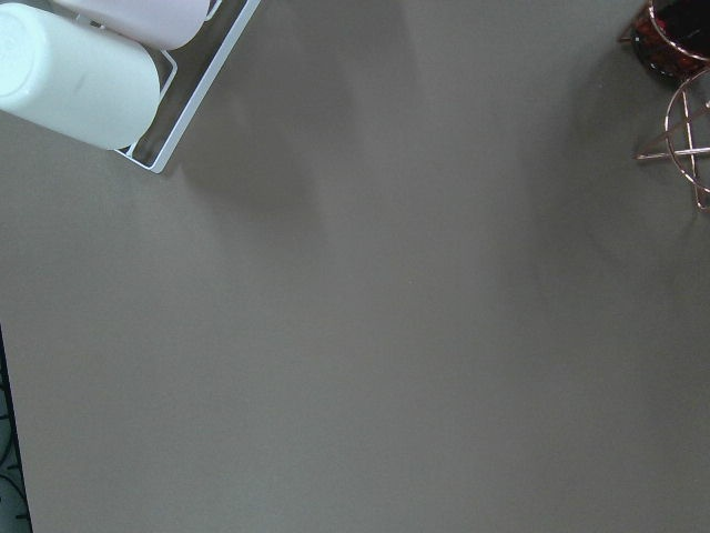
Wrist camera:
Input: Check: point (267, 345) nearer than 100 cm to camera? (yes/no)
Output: yes
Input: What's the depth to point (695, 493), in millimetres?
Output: 362 mm
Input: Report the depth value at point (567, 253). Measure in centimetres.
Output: 38.3 cm
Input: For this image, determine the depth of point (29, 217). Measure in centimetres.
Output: 44.7 cm
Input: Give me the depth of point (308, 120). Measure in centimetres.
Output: 41.6 cm
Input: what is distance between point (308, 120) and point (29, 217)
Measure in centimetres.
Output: 25.9 cm
